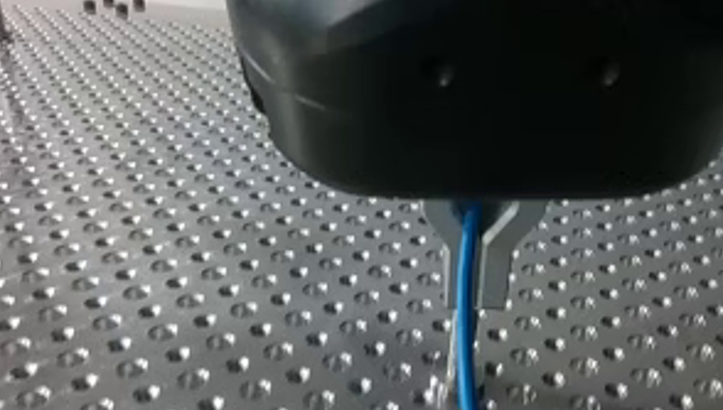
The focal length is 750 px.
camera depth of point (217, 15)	67.4 cm.
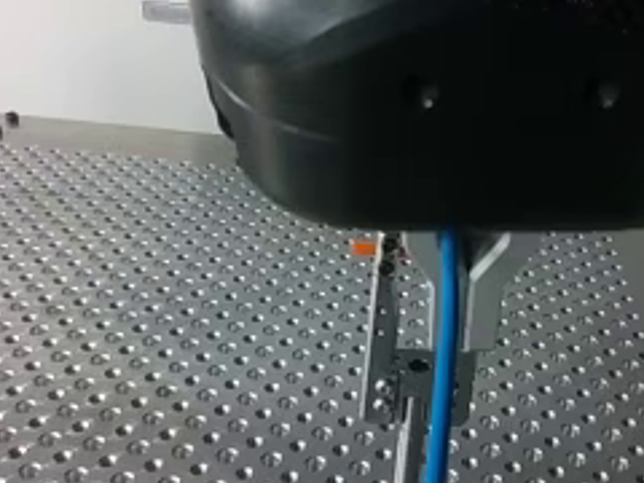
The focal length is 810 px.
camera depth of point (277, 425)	38.8 cm.
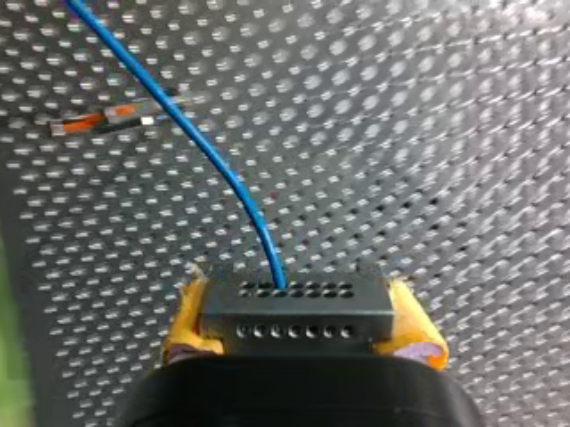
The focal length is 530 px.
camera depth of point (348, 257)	41.6 cm.
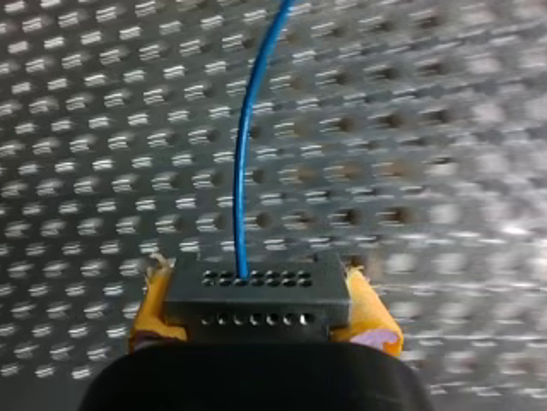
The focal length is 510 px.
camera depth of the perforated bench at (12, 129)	25.0 cm.
